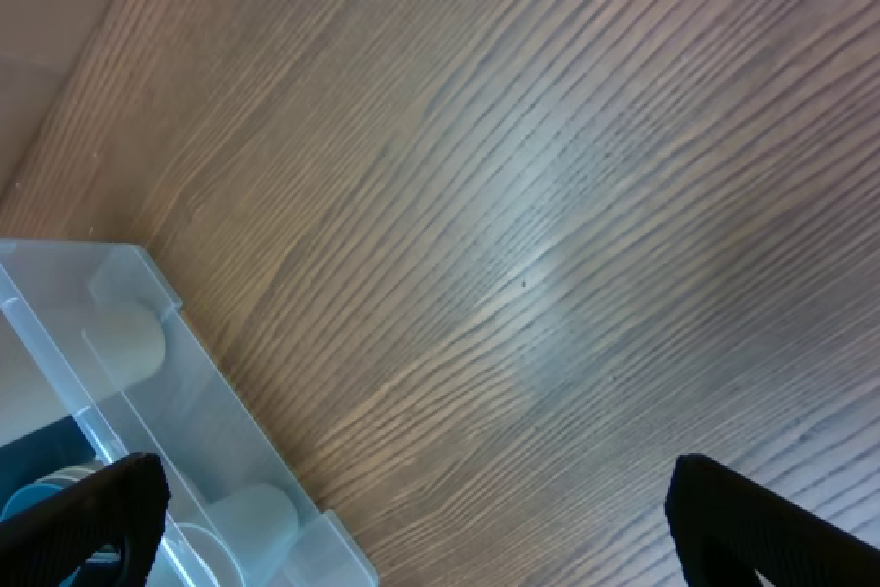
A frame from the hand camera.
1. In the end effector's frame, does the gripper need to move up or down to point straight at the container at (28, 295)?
Down.
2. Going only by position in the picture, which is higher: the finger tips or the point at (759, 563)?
The finger tips.
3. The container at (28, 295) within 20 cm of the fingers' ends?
No.
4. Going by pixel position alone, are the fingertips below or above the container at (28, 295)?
Below.
